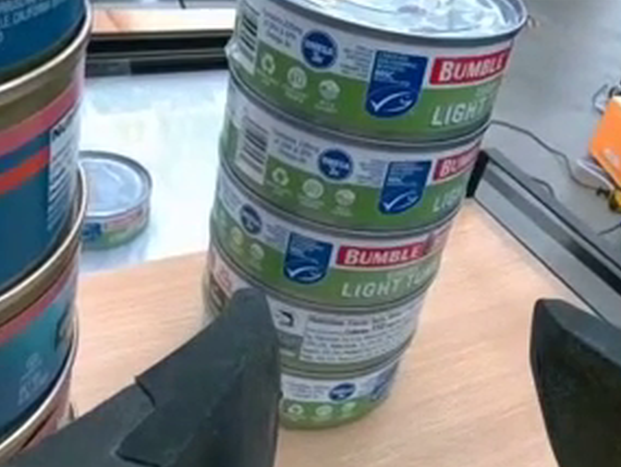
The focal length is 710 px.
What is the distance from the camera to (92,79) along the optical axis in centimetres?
77.0

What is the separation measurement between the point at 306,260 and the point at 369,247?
2.0cm

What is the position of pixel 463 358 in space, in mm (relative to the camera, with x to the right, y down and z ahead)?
(68, 55, 311)

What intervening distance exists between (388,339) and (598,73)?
3615 mm

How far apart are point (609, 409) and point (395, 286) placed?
0.502 feet

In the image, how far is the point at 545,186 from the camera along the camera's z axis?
248.5 cm

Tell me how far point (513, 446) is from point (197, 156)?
0.478 meters

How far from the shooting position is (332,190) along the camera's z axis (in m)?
0.201

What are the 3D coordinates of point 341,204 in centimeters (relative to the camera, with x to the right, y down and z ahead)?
(0.9, -0.9, 20.4)

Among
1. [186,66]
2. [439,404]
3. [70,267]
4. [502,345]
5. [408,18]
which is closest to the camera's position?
[70,267]

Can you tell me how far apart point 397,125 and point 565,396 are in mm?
112

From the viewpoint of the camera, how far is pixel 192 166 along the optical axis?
26.41 inches

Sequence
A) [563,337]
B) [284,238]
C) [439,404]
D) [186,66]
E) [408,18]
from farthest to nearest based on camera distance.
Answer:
[186,66] → [439,404] → [284,238] → [408,18] → [563,337]

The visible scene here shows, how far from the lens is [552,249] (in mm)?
379

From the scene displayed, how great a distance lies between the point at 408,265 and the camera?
0.226 meters

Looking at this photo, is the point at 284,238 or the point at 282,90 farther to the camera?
the point at 284,238

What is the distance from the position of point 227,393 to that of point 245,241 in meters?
0.151

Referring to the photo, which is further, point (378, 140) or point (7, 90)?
point (378, 140)

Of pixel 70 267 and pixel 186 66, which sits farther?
pixel 186 66

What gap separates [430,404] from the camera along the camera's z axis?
0.945 ft

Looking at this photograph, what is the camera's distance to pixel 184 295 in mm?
313

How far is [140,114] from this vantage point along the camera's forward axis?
72.9 cm

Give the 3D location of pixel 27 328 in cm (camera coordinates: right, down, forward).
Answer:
(-5.4, 1.8, 13.9)
